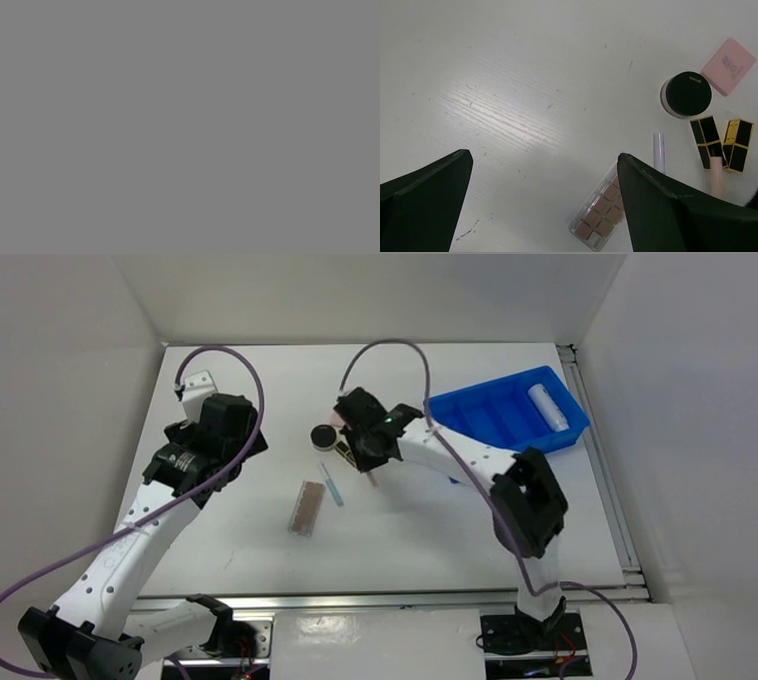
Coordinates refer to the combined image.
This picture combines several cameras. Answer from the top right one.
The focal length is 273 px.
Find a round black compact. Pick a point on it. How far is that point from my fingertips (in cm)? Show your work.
Where the fingertips would meet: pixel (542, 157), depth: about 14.9 cm
Round black compact: pixel (687, 94), depth: about 37.0 cm
Forward = object depth - fingertip depth = 37.0 - 14.9 = 22.1 cm
Right of the fingertips: about 18.8 cm
Down from the fingertips: about -6.1 cm
Distance = sqrt(forward^2 + right^2 + down^2) = sqrt(22.1^2 + 18.8^2 + (-6.1)^2) = 29.6 cm
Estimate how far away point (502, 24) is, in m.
0.390
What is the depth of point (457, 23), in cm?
38.6
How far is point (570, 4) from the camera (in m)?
0.399
